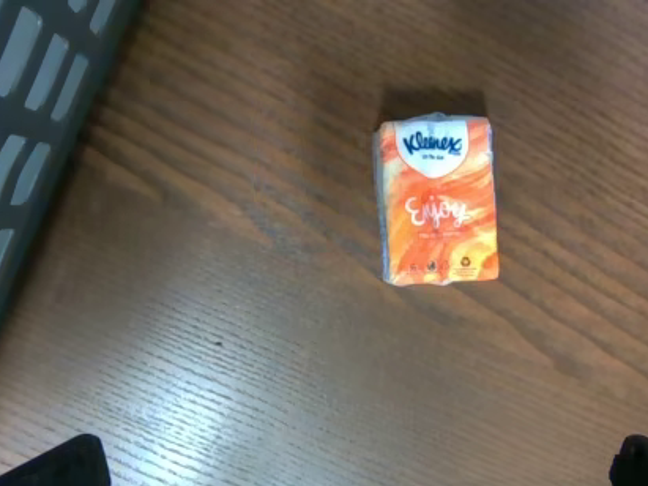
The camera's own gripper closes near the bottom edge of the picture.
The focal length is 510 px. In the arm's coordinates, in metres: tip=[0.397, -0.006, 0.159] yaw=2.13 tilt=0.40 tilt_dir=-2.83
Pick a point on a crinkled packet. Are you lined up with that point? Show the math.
Crinkled packet: at (434, 147)
Going straight down, the gripper lands at: (318, 329)
Gap right in the image ≈ 0.050 m
Gap up in the image ≈ 0.087 m
Image right, in the arm's axes = (cos(yaw), sin(yaw)) = (cos(2.13), sin(2.13)) = (-0.531, 0.848)
Image up, in the arm's axes = (-sin(yaw), cos(yaw)) = (-0.848, -0.531)
Move = gap right * image right + gap up * image up = 0.050 * (-0.531, 0.848) + 0.087 * (-0.848, -0.531) = (-0.100, -0.004) m
Target = tip + move = (0.397, -0.006) + (-0.100, -0.004) = (0.297, -0.010) m
Distance to move = sqrt((-0.100)^2 + (-0.004)^2) = 0.100 m
Lined up (within 0.02 m)? 0.100 >= 0.02, so no
